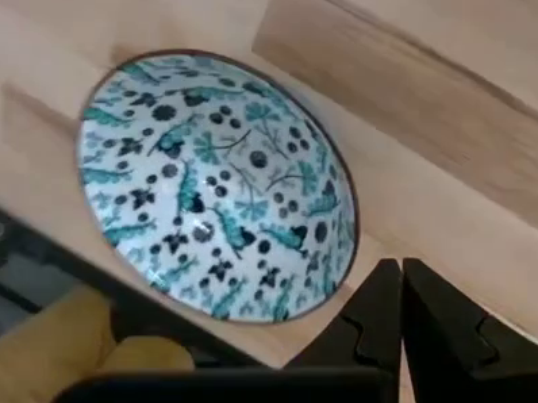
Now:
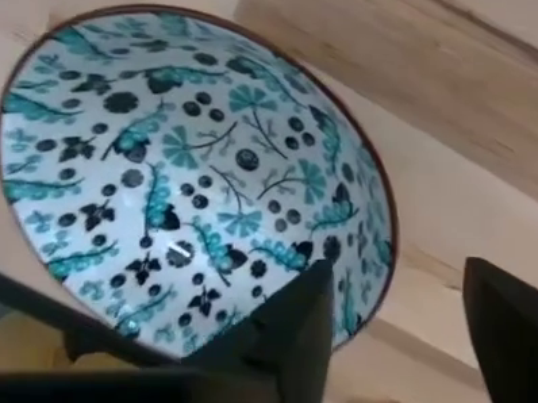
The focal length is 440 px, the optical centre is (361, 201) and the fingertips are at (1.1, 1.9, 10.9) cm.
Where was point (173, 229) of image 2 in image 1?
[199, 212]
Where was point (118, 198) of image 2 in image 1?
[158, 185]
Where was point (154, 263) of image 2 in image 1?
[183, 237]
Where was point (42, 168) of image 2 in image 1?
[106, 160]
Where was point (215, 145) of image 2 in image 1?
[233, 147]
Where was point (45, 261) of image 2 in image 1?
[103, 230]
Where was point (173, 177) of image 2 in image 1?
[200, 171]
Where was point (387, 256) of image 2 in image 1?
[352, 235]
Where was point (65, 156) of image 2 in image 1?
[122, 151]
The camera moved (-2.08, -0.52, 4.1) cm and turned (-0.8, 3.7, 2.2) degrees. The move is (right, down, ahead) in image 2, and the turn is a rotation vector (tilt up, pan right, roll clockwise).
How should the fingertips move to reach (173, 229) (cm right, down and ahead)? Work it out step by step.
Same point in image 1: (199, 212)
Lens distortion: small
With the camera's turn undone = (199, 212) rotated by (0.8, -3.7, -2.2) degrees = (166, 213)
Shift in y = 213 - 229 = -16 px
Pixels from centre = 213 - 201 = 12 px
Depth = (focal length · move down - pixels from centre · move ahead) / shift = (440 · (-0.52) - 12 · 4.1) / (-16) = (-228.8 - 49.2) / (-16) = -278 / (-16) = 17.4 cm
Right of the camera = (x - centre x) · depth / focal length = (173 - 361) · 17.4 / 440 = -7.4 cm
Down from the camera = (y - centre y) · depth / focal length = (229 - 201) · 17.4 / 440 = 1.1 cm
Offset = (right, down, depth) - fingertips = (-7.4, 1.1, 17.4) - (1.1, 1.9, 10.9) = (-8.5, -0.8, 6.5) cm
Is that point where the fingertips would close? no
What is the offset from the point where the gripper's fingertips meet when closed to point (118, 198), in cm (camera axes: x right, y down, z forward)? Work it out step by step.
Same point in image 1: (158, 185)
Lens distortion: small
With the camera's turn undone = (158, 185) rotated by (0.8, -3.7, -2.2) degrees = (122, 187)
Shift in y = 187 - 198 = -11 px
Pixels from centre = 187 - 201 = -14 px
Depth = (focal length · move down - pixels from centre · move ahead) / shift = (440 · (-0.52) - (-14) · 4.1) / (-11) = (-228.8 - (-57.4)) / (-11) = -171.4 / (-11) = 15.6 cm
Right of the camera = (x - centre x) · depth / focal length = (118 - 361) · 15.6 / 440 = -8.6 cm
Down from the camera = (y - centre y) · depth / focal length = (198 - 201) · 15.6 / 440 = -0.1 cm
Offset = (right, down, depth) - fingertips = (-8.6, -0.1, 15.6) - (1.1, 1.9, 10.9) = (-9.7, -2.0, 4.7) cm
Is that point where the fingertips would close? no
